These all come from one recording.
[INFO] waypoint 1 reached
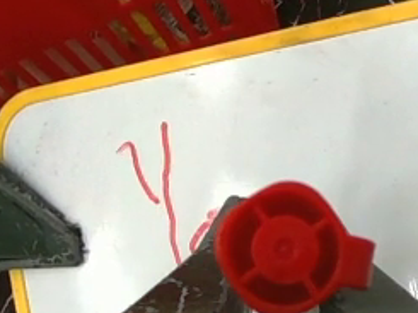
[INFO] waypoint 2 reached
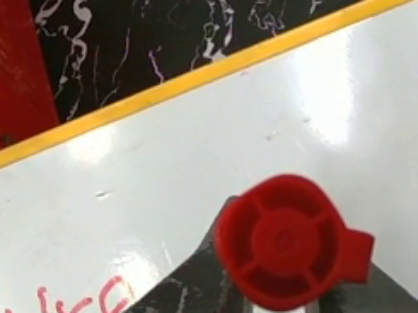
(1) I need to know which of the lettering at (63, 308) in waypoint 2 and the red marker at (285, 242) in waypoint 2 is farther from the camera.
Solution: lettering
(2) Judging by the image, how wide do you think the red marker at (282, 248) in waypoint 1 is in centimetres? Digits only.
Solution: 1.6
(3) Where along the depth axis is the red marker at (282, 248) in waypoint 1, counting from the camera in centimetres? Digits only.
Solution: 8.5
